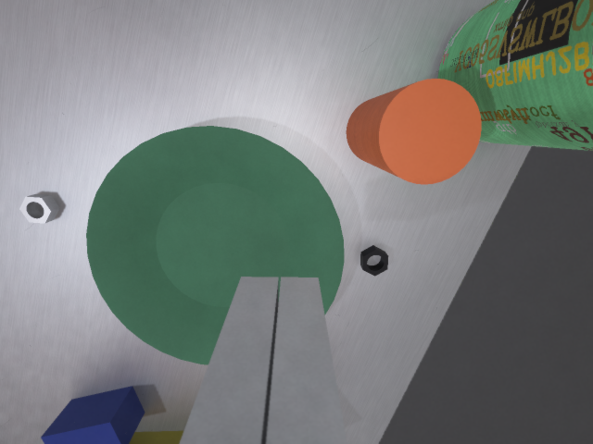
A string stretched from pixel (313, 67) to the cylinder located at (417, 130) would measure 91 millimeters.
The plate located at (206, 233) has a depth from the camera of 210 millimeters.
The distance separating the nut located at (379, 265) and the can located at (527, 71) is roughly 132 millimeters.
Pixel (184, 192) is at a depth of 203 millimeters.
A string stretched from the plate located at (206, 233) to the block located at (97, 419) would measure 145 millimeters.
Pixel (73, 110) sits 193 millimeters from the camera.
The distance from the camera to the block located at (97, 419) is 221 millimeters.
Comparing the cylinder located at (417, 130) and pixel (212, 198), the smaller distance from the camera belongs to the cylinder located at (417, 130).
